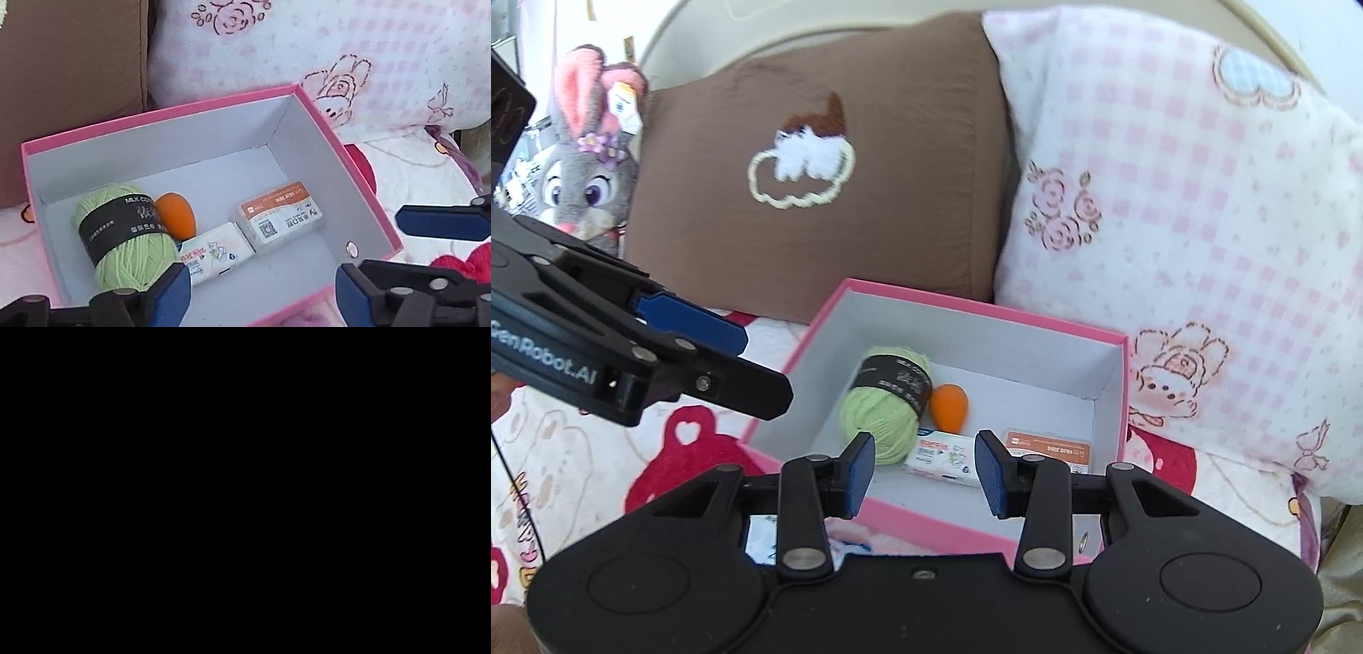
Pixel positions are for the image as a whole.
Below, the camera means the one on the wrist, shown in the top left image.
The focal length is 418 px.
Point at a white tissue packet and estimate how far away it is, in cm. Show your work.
Location: (216, 258)
Edge pixels: (205, 232), (225, 272)
Apparent size = √((225 − 205)² + (272 − 232)²) = 45 px
True size ≈ 4.4 cm
Distance = focal length × true size ÷ apparent size = 418 × 4.4 ÷ 45 = 40.9 cm
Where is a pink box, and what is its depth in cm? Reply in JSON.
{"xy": [362, 189], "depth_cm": 39.2}
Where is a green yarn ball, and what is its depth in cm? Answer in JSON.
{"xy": [122, 238], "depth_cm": 32.7}
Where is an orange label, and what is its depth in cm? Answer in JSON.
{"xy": [274, 201], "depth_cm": 43.9}
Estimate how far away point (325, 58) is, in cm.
43.2
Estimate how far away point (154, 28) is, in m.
0.387
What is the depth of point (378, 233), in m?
0.384
